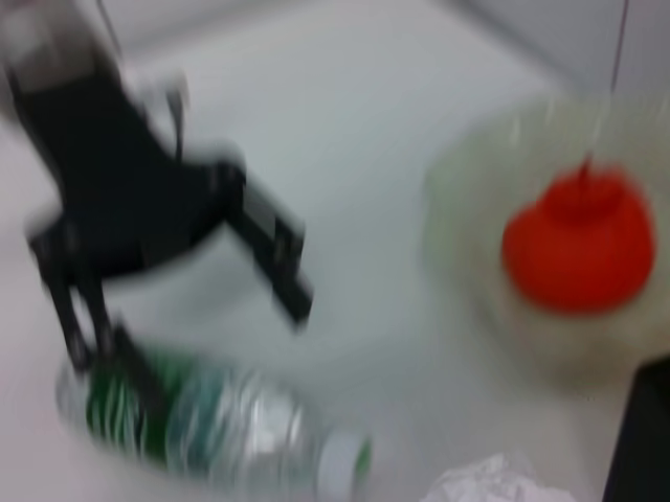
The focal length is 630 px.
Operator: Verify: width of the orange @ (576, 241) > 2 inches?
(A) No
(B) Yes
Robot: B
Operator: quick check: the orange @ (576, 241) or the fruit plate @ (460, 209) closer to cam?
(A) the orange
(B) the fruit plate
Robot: A
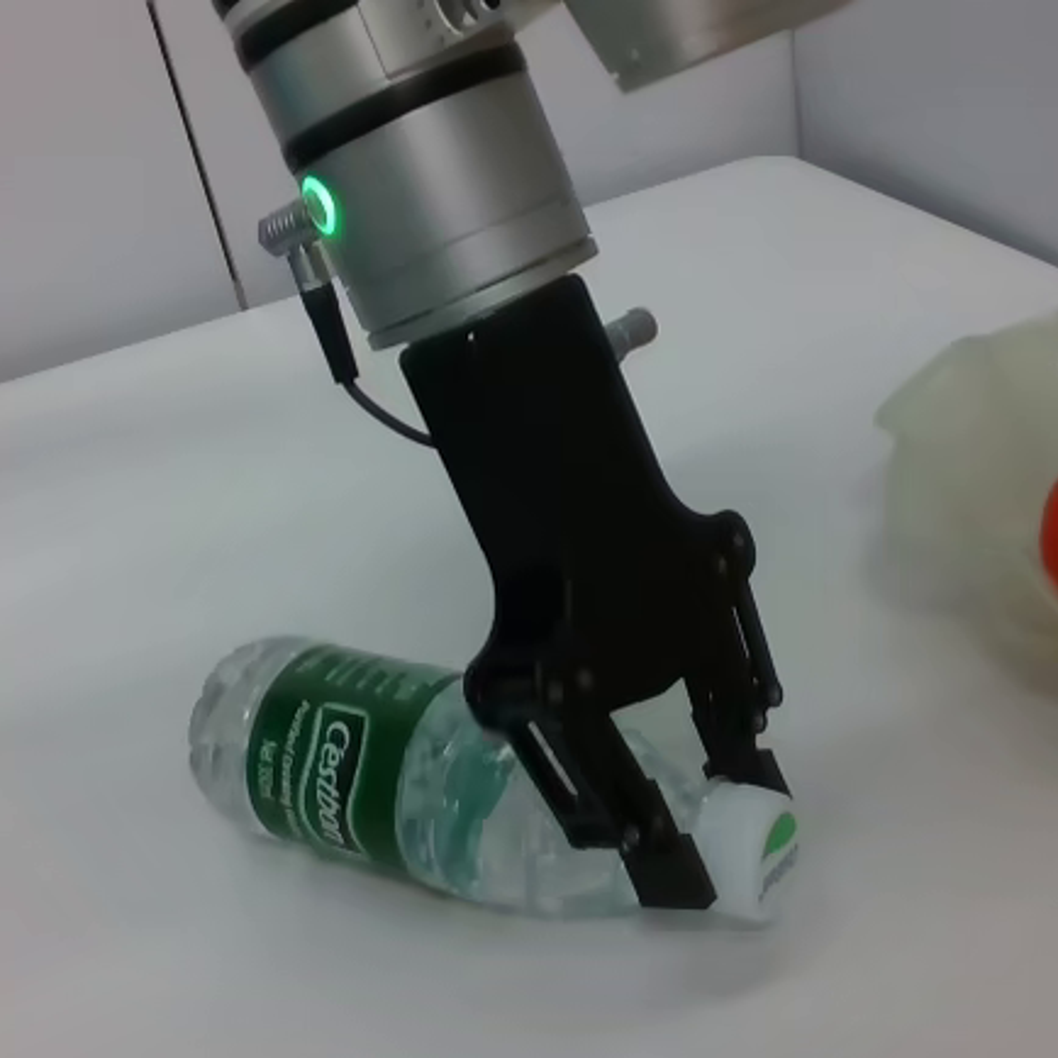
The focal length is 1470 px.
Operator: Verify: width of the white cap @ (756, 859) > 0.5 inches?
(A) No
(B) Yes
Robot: B
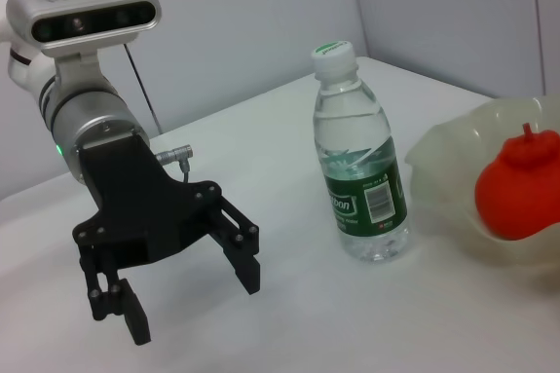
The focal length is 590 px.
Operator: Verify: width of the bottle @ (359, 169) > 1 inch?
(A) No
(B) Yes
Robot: B
